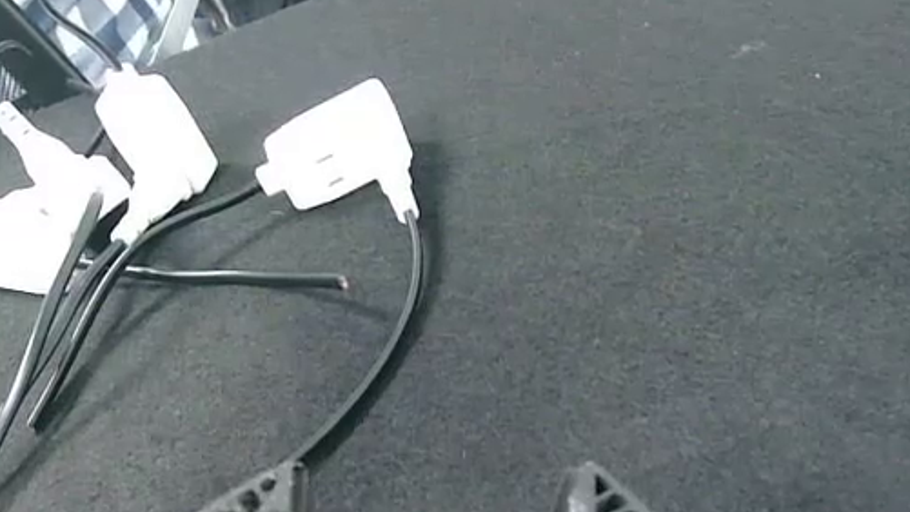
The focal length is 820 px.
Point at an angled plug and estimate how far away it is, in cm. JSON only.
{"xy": [336, 144], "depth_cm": 28.6}
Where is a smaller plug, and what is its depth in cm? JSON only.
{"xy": [153, 129], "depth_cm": 31.3}
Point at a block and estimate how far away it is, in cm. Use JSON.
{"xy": [15, 236], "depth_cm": 32.4}
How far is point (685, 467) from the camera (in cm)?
20.0
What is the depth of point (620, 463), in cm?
20.6
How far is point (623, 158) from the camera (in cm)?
26.3
